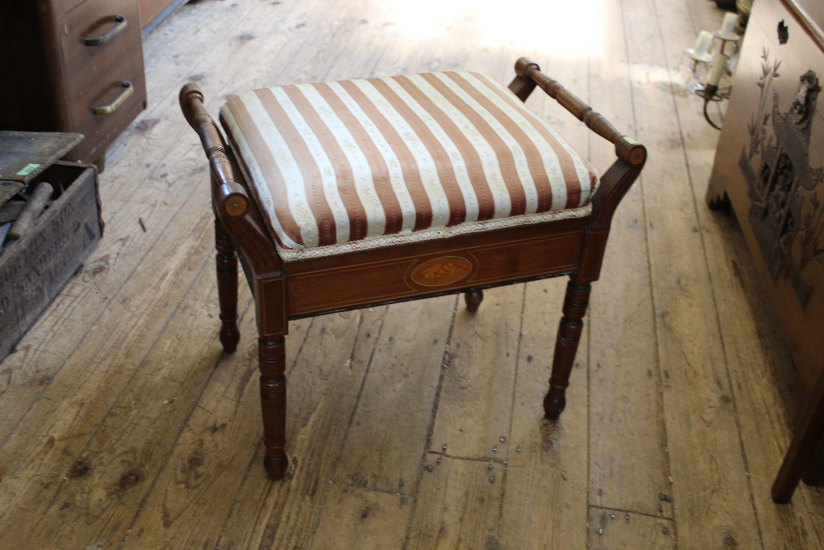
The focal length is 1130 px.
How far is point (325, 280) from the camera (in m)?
1.387
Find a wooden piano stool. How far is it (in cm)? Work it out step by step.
Location: (401, 203)
Edge pixels: (216, 222), (635, 180)
Size in pixels = sqrt((635 - 216)^2 + (222 - 180)^2) = 421 px
Actual size ≈ 53.2 cm
Distance = focal length * actual size / size in pixels = 1130 * 53.2 / 421 = 142.8 cm
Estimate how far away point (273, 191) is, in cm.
134.2
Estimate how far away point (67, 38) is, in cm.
200.9
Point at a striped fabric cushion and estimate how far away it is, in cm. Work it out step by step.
Location: (401, 162)
Edge pixels: (240, 155), (592, 168)
Size in pixels = sqrt((592 - 240)^2 + (168 - 155)^2) = 352 px
Actual size ≈ 44.3 cm
Distance = focal length * actual size / size in pixels = 1130 * 44.3 / 352 = 142.2 cm
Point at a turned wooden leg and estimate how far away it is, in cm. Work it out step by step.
Location: (273, 403)
Edge pixels: (271, 339), (276, 477)
Size in pixels = sqrt((276 - 271)^2 + (477 - 339)^2) = 138 px
Actual size ≈ 18.2 cm
Distance = focal length * actual size / size in pixels = 1130 * 18.2 / 138 = 149.0 cm
